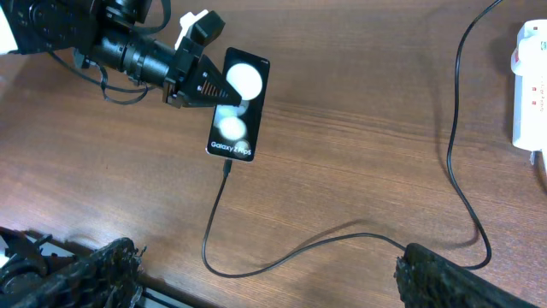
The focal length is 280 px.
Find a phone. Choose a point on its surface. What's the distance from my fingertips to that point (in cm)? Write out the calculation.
Where the fingertips would meet: pixel (270, 255), depth ~ 9.5 cm
Phone: pixel (245, 72), depth ~ 41.6 cm
Forward = object depth - fingertip depth = 41.6 - 9.5 = 32.1 cm
Right of the fingertips ~ -3.8 cm
Down from the fingertips ~ -15.6 cm
Distance = sqrt(forward**2 + right**2 + down**2) = sqrt(32.1**2 + (-3.8)**2 + (-15.6)**2) = 35.9 cm
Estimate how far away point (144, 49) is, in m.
0.336
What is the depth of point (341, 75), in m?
0.505
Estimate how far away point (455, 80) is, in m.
0.442
